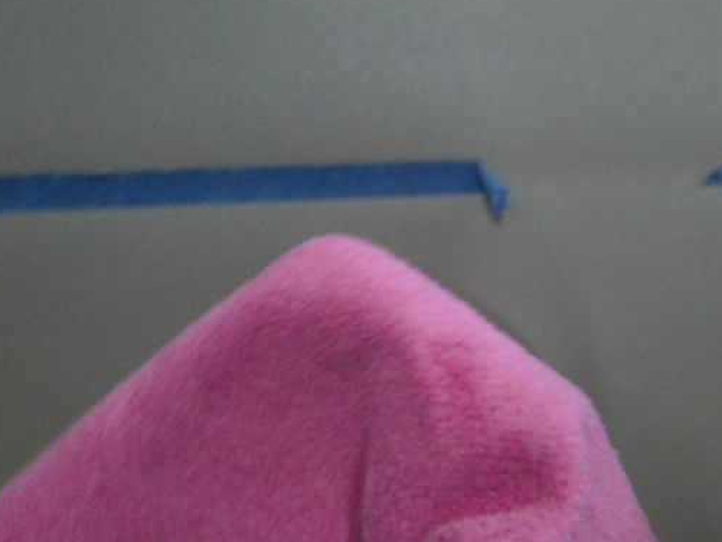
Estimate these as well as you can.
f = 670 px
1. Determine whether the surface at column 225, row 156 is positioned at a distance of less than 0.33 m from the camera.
Yes.
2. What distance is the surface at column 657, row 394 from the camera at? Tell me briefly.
Close to 0.194 m.
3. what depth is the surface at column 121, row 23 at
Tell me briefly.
It's roughly 0.179 m from the lens.
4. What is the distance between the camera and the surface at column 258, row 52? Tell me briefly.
It's 0.182 m away.
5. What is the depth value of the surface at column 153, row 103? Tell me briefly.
Estimated at 0.181 m.
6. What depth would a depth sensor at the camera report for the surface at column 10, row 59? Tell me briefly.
I'd estimate 0.178 m.
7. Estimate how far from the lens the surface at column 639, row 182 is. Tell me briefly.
Around 0.191 m.
